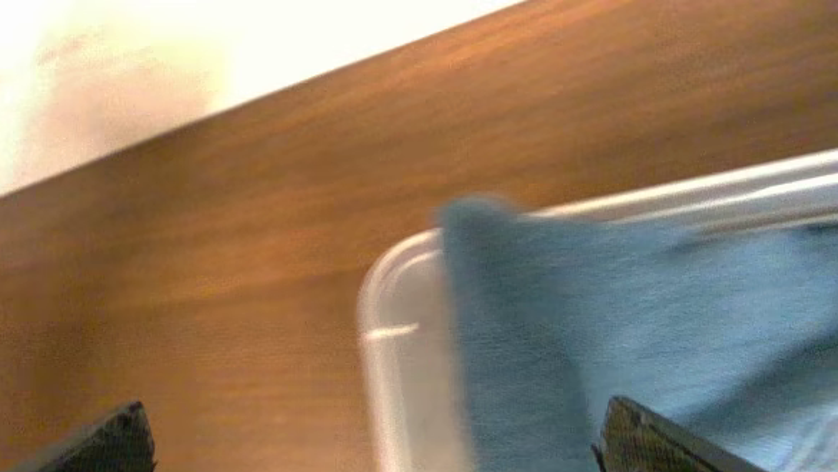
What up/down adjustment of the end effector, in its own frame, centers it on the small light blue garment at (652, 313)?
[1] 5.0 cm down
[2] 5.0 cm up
1

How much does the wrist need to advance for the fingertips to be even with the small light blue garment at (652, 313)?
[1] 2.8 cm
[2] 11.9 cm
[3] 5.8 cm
2

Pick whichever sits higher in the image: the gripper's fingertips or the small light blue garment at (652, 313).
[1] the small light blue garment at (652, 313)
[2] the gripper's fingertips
1

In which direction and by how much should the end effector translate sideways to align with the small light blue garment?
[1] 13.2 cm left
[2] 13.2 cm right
2

